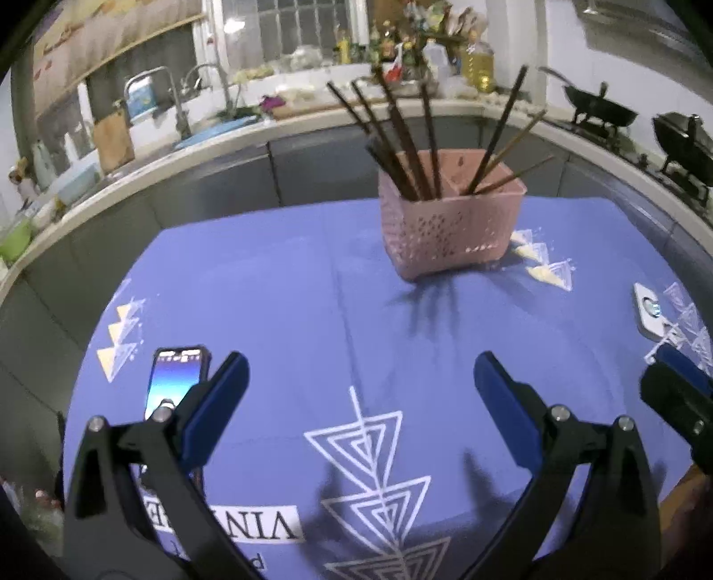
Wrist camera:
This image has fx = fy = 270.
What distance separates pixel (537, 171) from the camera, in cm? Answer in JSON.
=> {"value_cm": 67.7}
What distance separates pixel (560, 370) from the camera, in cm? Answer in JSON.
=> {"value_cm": 21.4}
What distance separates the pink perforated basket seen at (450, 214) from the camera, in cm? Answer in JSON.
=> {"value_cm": 25.9}
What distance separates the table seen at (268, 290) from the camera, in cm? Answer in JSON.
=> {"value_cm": 31.6}
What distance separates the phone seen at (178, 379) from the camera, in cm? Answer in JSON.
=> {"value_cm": 22.1}
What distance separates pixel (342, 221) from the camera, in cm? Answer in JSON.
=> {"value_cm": 41.4}
